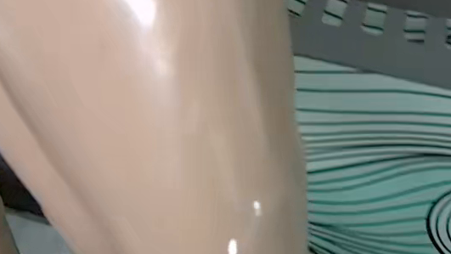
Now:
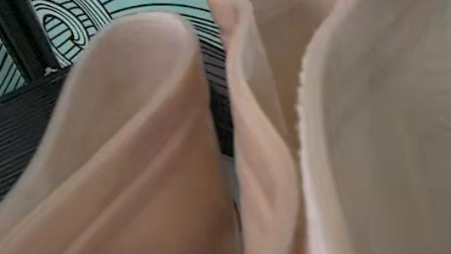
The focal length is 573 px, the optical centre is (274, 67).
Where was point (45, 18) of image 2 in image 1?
out of view
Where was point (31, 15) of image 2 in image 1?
out of view
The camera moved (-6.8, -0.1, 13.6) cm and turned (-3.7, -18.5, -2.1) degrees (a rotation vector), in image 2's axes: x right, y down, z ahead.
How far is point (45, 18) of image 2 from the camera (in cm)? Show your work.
Same point in image 1: out of view, so can't triangulate
Depth by eye ≈ 56.6 cm
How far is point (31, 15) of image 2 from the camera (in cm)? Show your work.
Same point in image 1: out of view, so can't triangulate
Depth by eye ≈ 57.4 cm
